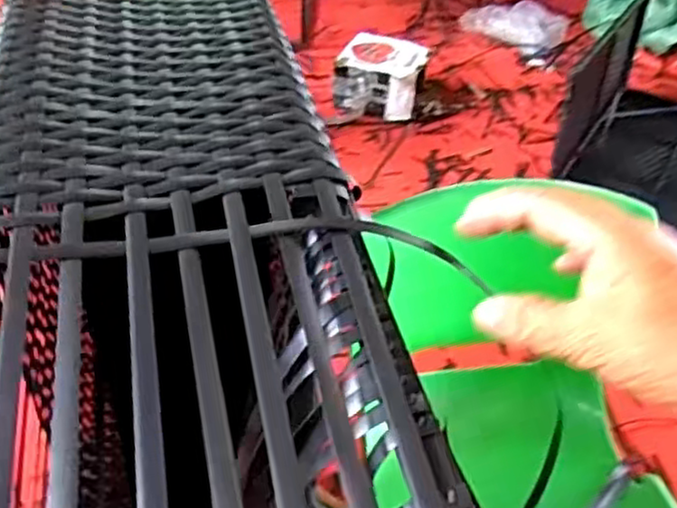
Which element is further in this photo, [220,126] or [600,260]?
[220,126]

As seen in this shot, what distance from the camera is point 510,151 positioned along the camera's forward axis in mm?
1638

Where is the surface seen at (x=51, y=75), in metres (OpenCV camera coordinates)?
(-0.168, -0.104, 0.422)

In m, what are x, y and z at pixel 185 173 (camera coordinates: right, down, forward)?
(-0.076, -0.040, 0.357)

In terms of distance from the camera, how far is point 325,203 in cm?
34.4

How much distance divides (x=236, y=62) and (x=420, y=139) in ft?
4.06

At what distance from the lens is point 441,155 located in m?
1.62

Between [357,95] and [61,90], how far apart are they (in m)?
1.36

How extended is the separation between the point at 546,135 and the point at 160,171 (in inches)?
57.71

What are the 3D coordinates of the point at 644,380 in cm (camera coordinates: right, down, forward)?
(11.6, 4.8, 27.4)

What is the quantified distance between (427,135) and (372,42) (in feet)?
0.94

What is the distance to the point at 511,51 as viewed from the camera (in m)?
2.04

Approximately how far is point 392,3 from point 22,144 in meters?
2.12

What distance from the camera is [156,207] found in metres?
0.34

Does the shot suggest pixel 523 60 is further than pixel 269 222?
Yes

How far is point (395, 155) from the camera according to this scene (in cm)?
160.6

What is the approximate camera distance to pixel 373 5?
2.27 metres

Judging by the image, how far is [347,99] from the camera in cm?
173.2

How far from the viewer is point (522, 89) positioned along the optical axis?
185.7 cm

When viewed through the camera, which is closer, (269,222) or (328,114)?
(269,222)

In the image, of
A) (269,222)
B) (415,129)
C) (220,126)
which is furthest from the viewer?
(415,129)

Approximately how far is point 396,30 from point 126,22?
178.9 cm

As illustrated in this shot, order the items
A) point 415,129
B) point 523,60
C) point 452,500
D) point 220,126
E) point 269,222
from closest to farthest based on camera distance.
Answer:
1. point 452,500
2. point 269,222
3. point 220,126
4. point 415,129
5. point 523,60
